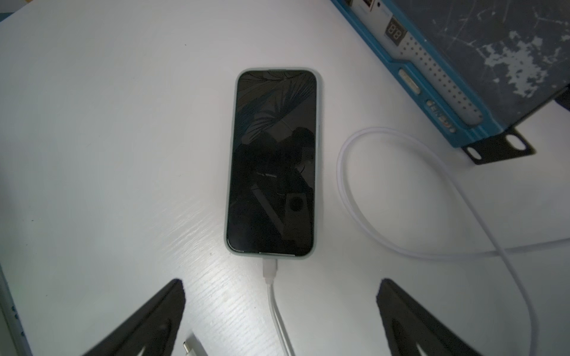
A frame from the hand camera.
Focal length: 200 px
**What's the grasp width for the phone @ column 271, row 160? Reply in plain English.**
The width across the phone @ column 271, row 160 works out to 7.1 cm.

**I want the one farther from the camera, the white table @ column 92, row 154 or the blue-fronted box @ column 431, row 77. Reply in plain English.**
From the camera's viewpoint, the farther of the white table @ column 92, row 154 and the blue-fronted box @ column 431, row 77 is the white table.

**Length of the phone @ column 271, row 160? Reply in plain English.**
Taking its longest dimension, the phone @ column 271, row 160 measures about 14.8 cm.

